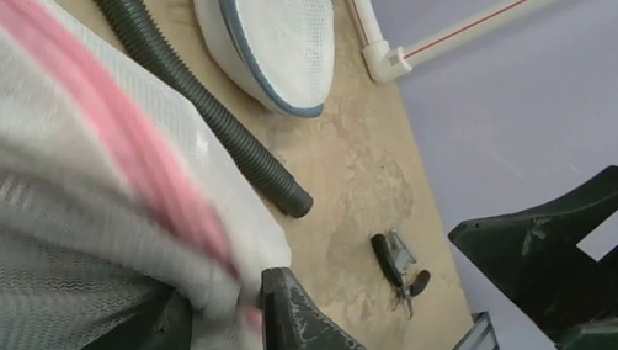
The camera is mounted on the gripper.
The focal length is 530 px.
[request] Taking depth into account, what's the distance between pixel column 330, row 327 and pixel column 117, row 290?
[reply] 56 mm.
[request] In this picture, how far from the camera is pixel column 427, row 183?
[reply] 736 mm.
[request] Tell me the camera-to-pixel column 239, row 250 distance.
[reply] 130 mm.
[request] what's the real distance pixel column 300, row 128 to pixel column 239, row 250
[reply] 370 mm.
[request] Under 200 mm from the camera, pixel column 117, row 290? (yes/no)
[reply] Yes.
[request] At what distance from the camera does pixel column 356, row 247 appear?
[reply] 514 mm.
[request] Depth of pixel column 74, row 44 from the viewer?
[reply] 124 mm.
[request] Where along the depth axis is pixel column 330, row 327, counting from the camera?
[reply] 100 mm.
